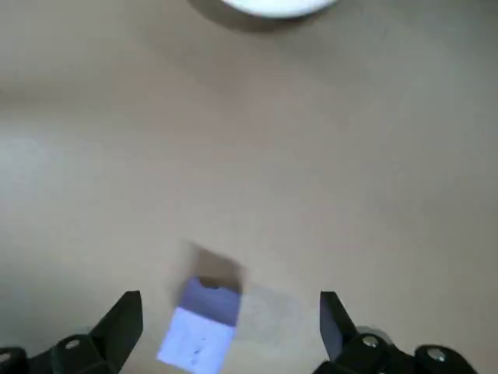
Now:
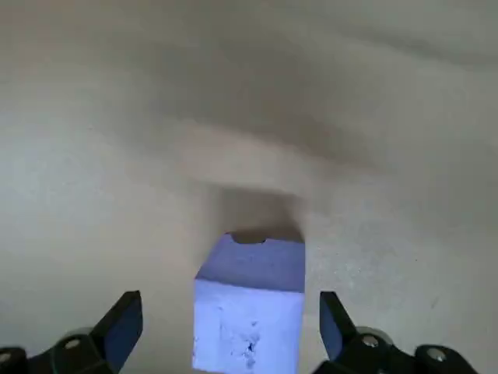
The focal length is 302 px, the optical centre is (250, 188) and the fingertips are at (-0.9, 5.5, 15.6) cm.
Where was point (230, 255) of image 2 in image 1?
[197, 294]
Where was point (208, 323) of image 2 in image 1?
[177, 334]
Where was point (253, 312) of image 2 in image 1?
[203, 332]
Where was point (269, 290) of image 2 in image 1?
[215, 321]
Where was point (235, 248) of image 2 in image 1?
[200, 289]
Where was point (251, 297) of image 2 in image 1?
[204, 323]
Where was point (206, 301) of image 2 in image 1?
[178, 321]
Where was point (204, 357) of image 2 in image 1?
[167, 352]
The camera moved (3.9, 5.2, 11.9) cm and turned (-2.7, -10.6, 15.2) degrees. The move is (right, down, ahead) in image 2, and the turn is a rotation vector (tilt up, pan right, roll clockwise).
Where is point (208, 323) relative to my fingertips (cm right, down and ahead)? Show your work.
Same point in image 1: (177, 334)
Lens distortion: small
With the camera's turn undone = (177, 334) rotated by (2.7, 10.6, -15.2) degrees = (272, 321)
Parallax in x = 272 - 208 = 64 px
Pixels from centre = 272 - 250 = 22 px
Depth = (focal length * move right - pixels from centre * move ahead) / parallax = (302 * 3.9 - 22 * 11.9) / 64 = (1177.8 - 261.8) / 64 = 916 / 64 = 14.3 cm
Right of the camera = (x - centre x) * depth / focal length = (208 - 250) * 14.3 / 302 = -2.0 cm
Down from the camera = (y - centre y) * depth / focal length = (323 - 188) * 14.3 / 302 = 6.4 cm
Offset = (right, down, depth) - fingertips = (-2.0, 6.4, 14.3) - (-0.9, 5.5, 15.6) = (-1.1, 0.9, -1.3) cm
Between the fingers? yes
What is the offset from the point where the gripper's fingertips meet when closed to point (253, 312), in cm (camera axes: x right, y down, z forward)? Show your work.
Same point in image 1: (203, 332)
Lens distortion: small
With the camera's turn undone = (203, 332) rotated by (2.7, 10.6, -15.2) degrees = (296, 315)
Parallax in x = 296 - 253 = 43 px
Pixels from centre = 296 - 250 = 46 px
Depth = (focal length * move right - pixels from centre * move ahead) / parallax = (302 * 3.9 - 46 * 11.9) / 43 = (1177.8 - 547.4) / 43 = 630.4 / 43 = 14.7 cm
Right of the camera = (x - centre x) * depth / focal length = (253 - 250) * 14.7 / 302 = 0.1 cm
Down from the camera = (y - centre y) * depth / focal length = (312 - 188) * 14.7 / 302 = 6.0 cm
Offset = (right, down, depth) - fingertips = (0.1, 6.0, 14.7) - (-0.9, 5.5, 15.6) = (1.0, 0.5, -0.9) cm
Between the fingers? yes
